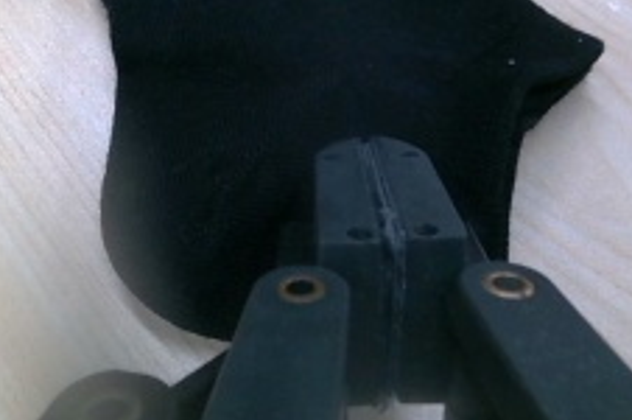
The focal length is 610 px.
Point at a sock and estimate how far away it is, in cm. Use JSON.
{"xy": [320, 26], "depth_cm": 12.7}
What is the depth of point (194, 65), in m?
0.122
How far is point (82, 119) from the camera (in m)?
0.127
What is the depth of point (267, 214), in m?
0.103
